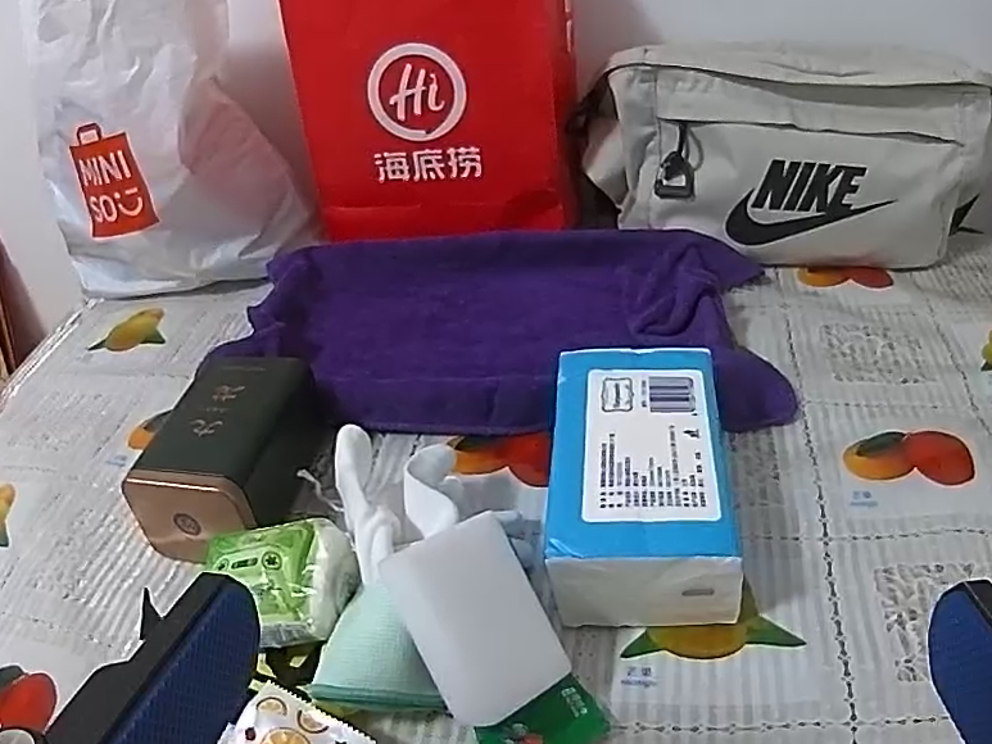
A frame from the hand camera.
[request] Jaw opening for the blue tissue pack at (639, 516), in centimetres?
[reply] 8.6 centimetres.
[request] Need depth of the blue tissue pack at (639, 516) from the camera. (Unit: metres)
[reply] 0.355 metres.
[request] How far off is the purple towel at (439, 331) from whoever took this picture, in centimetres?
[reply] 59.1 centimetres.
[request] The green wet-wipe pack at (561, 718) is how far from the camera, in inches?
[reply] 12.6 inches.
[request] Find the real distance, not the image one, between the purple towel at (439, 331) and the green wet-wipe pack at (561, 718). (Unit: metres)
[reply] 0.339 metres.
